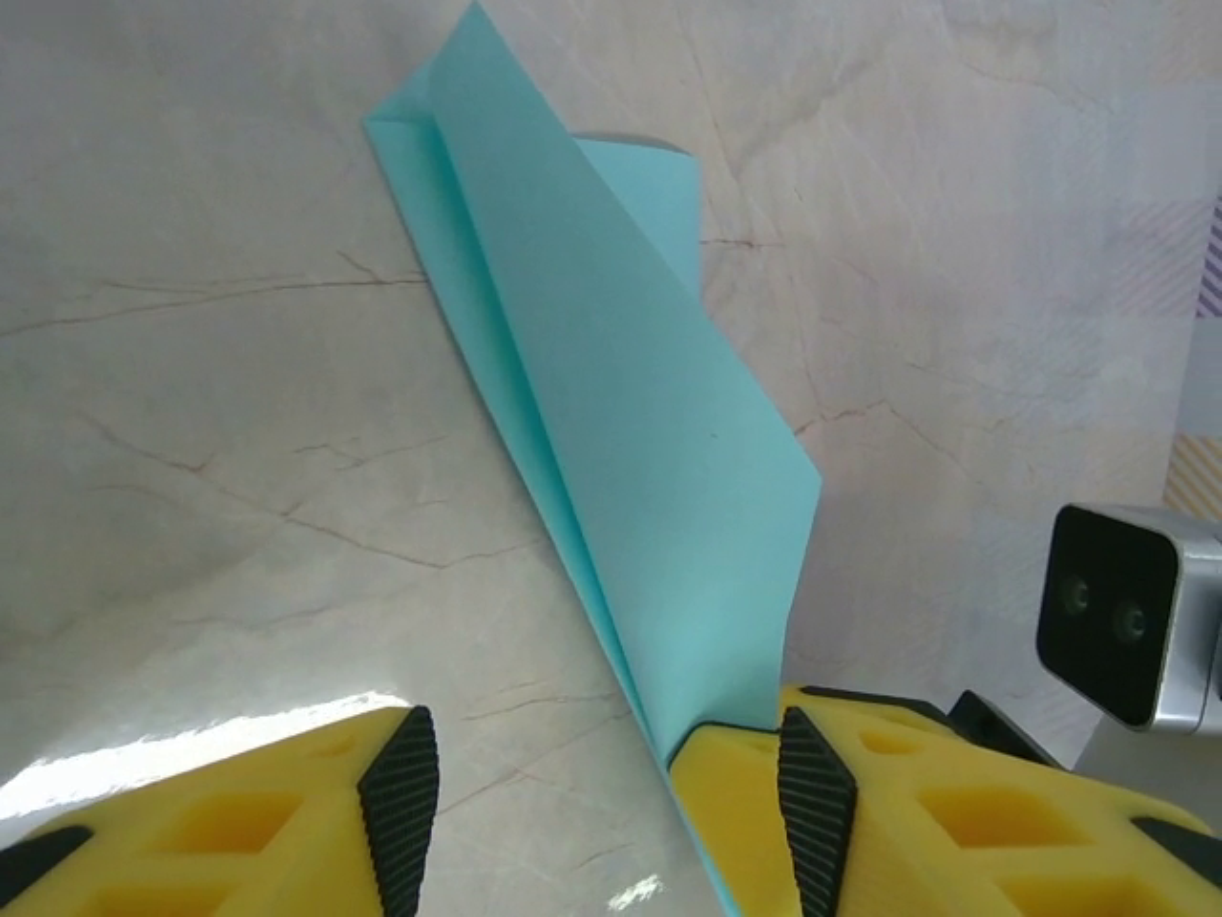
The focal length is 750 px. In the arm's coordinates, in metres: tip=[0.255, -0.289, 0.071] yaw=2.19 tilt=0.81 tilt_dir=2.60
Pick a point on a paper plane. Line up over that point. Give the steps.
Paper plane: pixel (632, 440)
Going straight down, the gripper lands at: (391, 627)
Error right in the image ≈ 0.036 m
Error up in the image ≈ 0.032 m
Image right, in the arm's axes = (cos(yaw), sin(yaw)) = (cos(2.19), sin(2.19)) = (-0.580, 0.814)
Image up, in the arm's axes = (-sin(yaw), cos(yaw)) = (-0.814, -0.580)
Move = error right * image right + error up * image up = 0.036 * (-0.580, 0.814) + 0.032 * (-0.814, -0.580) = (-0.047, 0.011) m
New position = tip + move = (0.255, -0.289) + (-0.047, 0.011) = (0.208, -0.278) m
Distance to move = sqrt((-0.047)^2 + 0.011^2) = 0.048 m
Lined up to begin with (within 0.02 m)? 0.048 >= 0.02, so no
